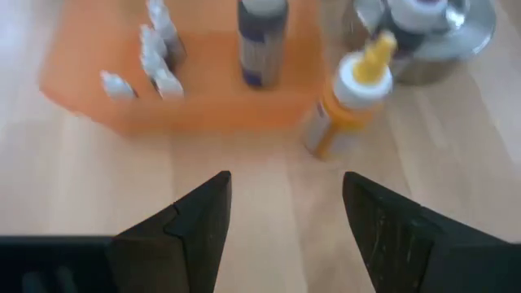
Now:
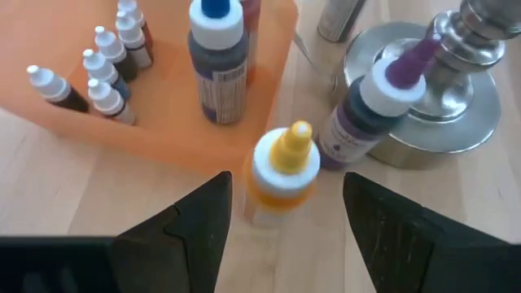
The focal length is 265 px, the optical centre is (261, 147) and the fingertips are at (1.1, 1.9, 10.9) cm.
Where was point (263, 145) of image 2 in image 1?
[347, 65]
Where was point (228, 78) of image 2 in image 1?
[275, 37]
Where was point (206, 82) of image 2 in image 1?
[251, 48]
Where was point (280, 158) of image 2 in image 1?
[365, 72]
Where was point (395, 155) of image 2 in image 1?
[417, 73]
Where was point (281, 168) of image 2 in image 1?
[365, 80]
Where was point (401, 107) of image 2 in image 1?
[430, 21]
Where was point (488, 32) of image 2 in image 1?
out of view
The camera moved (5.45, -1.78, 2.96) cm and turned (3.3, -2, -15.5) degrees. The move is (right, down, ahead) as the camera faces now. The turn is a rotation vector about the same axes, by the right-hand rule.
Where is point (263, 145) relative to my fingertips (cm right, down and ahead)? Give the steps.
Match in image 1: (347, 65)
Lens distortion: small
With the camera's turn undone = (347, 65) rotated by (-3.3, 2, 15.5) degrees = (373, 107)
Shift in x = 373 - 263 = 110 px
Pixels from centre = 373 - 261 = 112 px
Depth = (focal length × move right - pixels from centre × move ahead) / shift = (265 × 5.45 - 112 × 2.96) / 110 = (1444.25 - 331.52) / 110 = 1112.73 / 110 = 10.1 cm
Right of the camera = (x - centre x) × depth / focal length = (263 - 261) × 10.1 / 265 = 0.1 cm
Down from the camera = (y - centre y) × depth / focal length = (145 - 147) × 10.1 / 265 = -0.1 cm
Offset = (right, down, depth) - fingertips = (0.1, -0.1, 10.1) - (1.1, 1.9, 10.9) = (-1.0, -2.0, -0.8) cm
Between the fingers? no
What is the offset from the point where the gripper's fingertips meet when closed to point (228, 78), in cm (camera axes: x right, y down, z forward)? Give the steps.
Match in image 1: (275, 37)
Lens distortion: small
With the camera's turn undone = (275, 37) rotated by (-3.3, 2, 15.5) degrees = (310, 63)
Shift in x = 310 - 228 = 82 px
Pixels from centre = 310 - 261 = 49 px
Depth = (focal length × move right - pixels from centre × move ahead) / shift = (265 × 5.45 - 49 × 2.96) / 82 = (1444.25 - 145.04) / 82 = 1299.21 / 82 = 15.8 cm
Right of the camera = (x - centre x) × depth / focal length = (228 - 261) × 15.8 / 265 = -2.0 cm
Down from the camera = (y - centre y) × depth / focal length = (78 - 147) × 15.8 / 265 = -4.1 cm
Offset = (right, down, depth) - fingertips = (-2.0, -4.1, 15.8) - (1.1, 1.9, 10.9) = (-3.1, -6.0, 4.9) cm
Between the fingers? no
